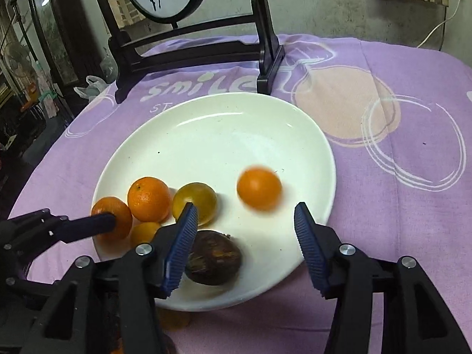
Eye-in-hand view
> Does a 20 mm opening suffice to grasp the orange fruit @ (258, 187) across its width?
nope
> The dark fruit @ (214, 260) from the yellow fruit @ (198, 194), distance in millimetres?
57
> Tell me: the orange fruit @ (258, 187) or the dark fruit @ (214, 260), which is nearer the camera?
dark fruit
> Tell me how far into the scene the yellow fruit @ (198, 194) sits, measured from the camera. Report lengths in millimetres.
176
